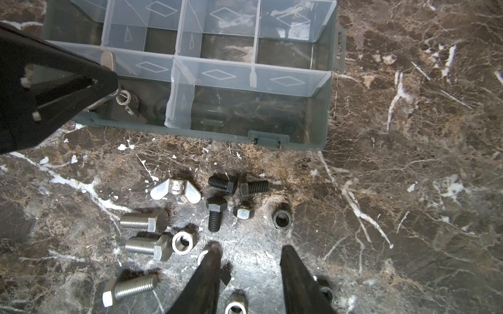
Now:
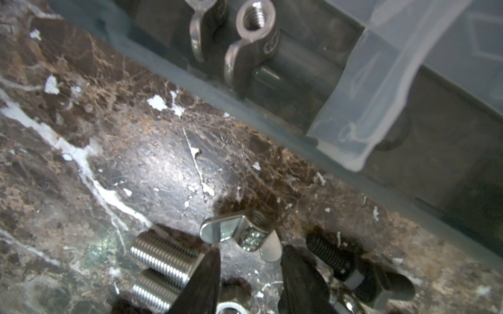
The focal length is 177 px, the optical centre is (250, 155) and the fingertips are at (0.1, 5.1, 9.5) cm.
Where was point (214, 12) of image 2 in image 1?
[132, 101]
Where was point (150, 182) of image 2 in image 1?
[126, 187]
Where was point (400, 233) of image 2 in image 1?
[255, 160]
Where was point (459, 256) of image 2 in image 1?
[290, 159]
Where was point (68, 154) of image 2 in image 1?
[84, 189]
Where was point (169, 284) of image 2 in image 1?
[144, 238]
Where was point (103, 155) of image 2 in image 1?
[101, 182]
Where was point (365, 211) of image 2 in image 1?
[233, 156]
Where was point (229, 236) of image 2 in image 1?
[165, 192]
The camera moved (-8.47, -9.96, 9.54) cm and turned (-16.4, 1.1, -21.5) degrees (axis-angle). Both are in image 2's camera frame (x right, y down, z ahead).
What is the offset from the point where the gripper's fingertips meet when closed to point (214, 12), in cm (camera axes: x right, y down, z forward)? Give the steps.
Match in image 1: (132, 101)
Lens distortion: small
Corrected for the turn = (132, 101) rotated by (16.4, -1.1, 21.5) degrees = (149, -14)
Disparity in x = 149 − 214 = -65 px
Pixels from centre = 149 − 250 = -101 px
Depth = (focal length × move right − pixels from centre × move ahead) / disparity = (177 × (-8.47) − (-101) × 9.54) / (-65) = (-1499.19 − (-963.54)) / (-65) = -535.65 / (-65) = 8.2 cm
Right of the camera ≈ -1.7 cm
Down from the camera ≈ -6.3 cm
From the fingertips = (right, down, depth) − fingertips = (-1.7, -6.3, 8.2) − (0.1, 5.1, 9.5) = (-1.8, -11.4, -1.3) cm
Would closing now pinch that exact spot? no
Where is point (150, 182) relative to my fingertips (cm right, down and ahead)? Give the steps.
Match in image 1: (126, 187)
Lens distortion: small
Corrected for the turn = (126, 187) rotated by (16.4, -1.1, 21.5) degrees = (124, 87)
Disparity in y = 87 − 182 = -95 px
Pixels from centre = 87 − 155 = -68 px
Depth = (focal length × move down − pixels from centre × move ahead) / disparity = (177 × (-9.96) − (-68) × 9.54) / (-95) = (-1762.92 − (-648.72)) / (-95) = -1114.2 / (-95) = 11.7 cm
Right of the camera = (x − centre x) × depth / focal length = (150 − 250) × 11.7 / 177 = -6.6 cm
Down from the camera = (y − centre y) × depth / focal length = (182 − 155) × 11.7 / 177 = 1.8 cm
From the fingertips = (right, down, depth) − fingertips = (-6.6, 1.8, 11.7) − (0.1, 5.1, 9.5) = (-6.7, -3.3, 2.2) cm
Would closing now pinch that exact spot? no
